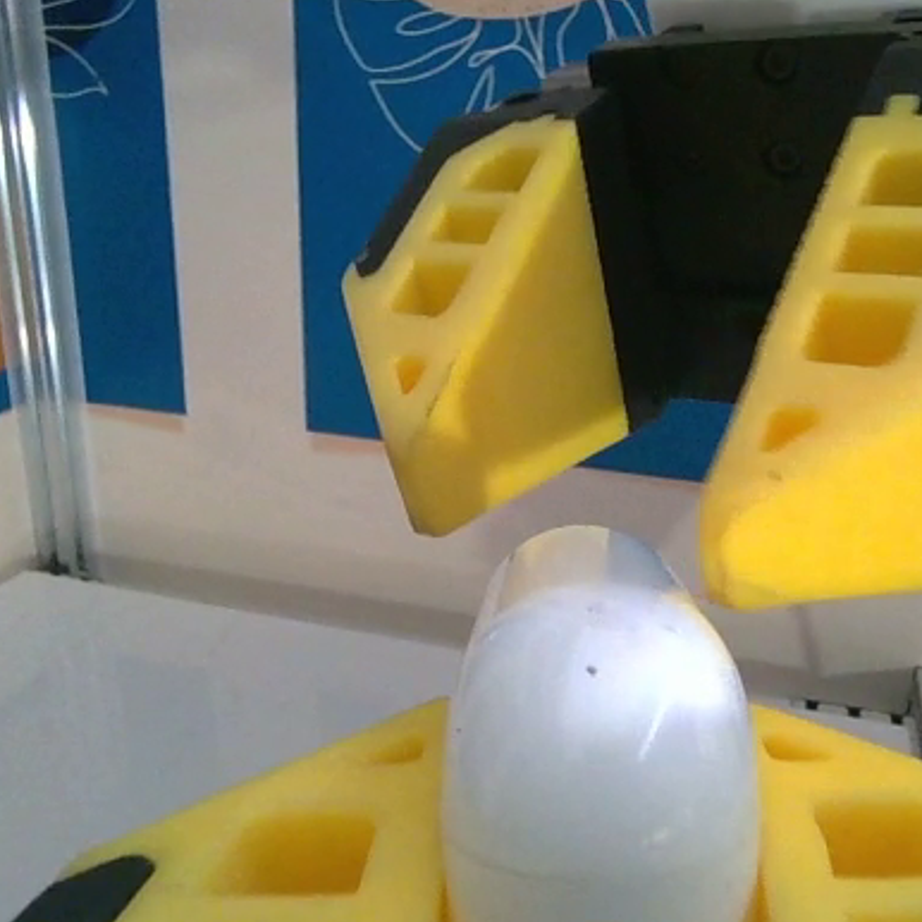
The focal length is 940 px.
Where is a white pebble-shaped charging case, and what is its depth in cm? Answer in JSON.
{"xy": [591, 715], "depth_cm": 5.6}
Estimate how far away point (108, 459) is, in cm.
81.8
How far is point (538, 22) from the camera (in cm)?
64.0
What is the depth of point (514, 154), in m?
0.142
